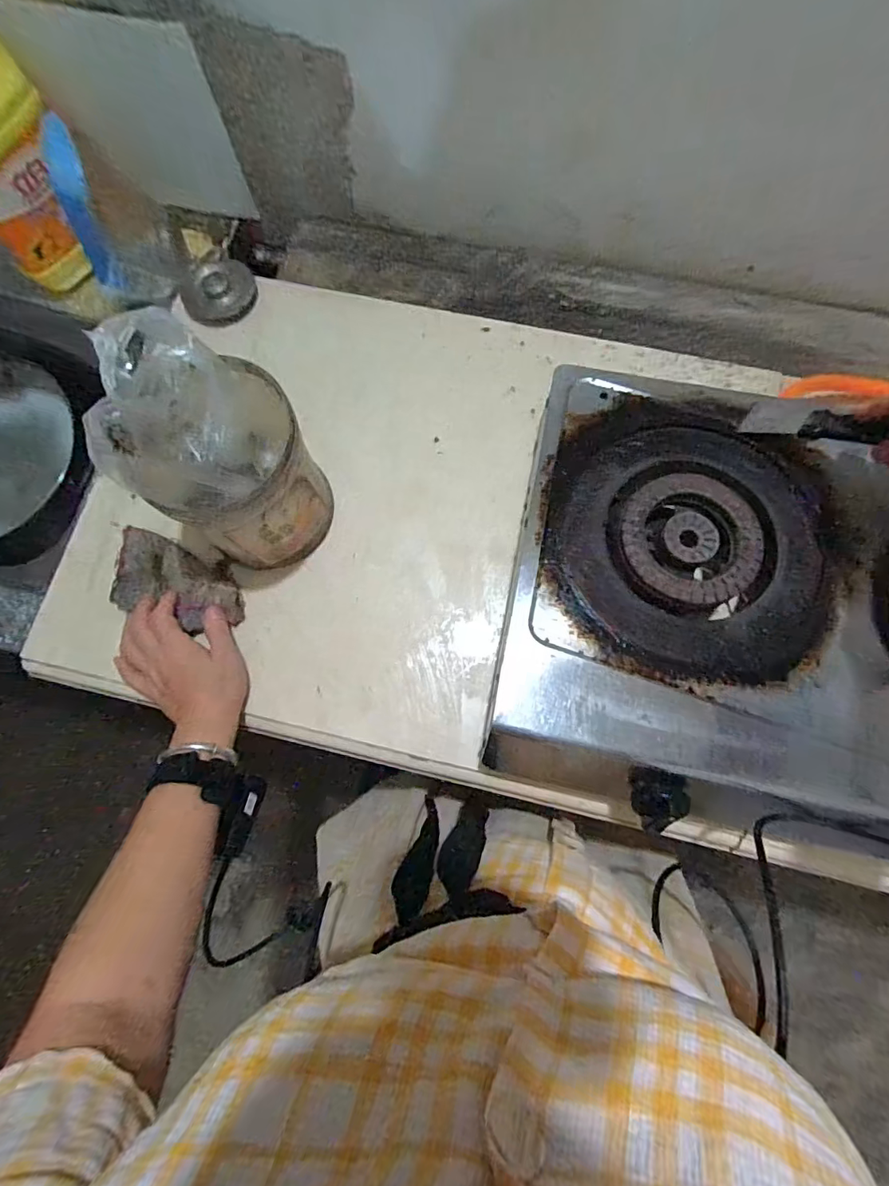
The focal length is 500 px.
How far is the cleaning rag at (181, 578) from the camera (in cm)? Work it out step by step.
Edges: (115, 568), (245, 613)
Physical span ≈ 13.5 cm
Span in the image = √((245 − 115)² + (613 − 568)²) = 138 px
Depth = focal length × physical span ÷ span in the image = 500 × 13.5 ÷ 138 = 48.9 cm
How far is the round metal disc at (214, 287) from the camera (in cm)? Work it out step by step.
Edges: (179, 292), (258, 292)
Physical span ≈ 9.0 cm
Span in the image = 258 − 179 = 79 px
Depth = focal length × physical span ÷ span in the image = 500 × 9.0 ÷ 79 = 57.0 cm
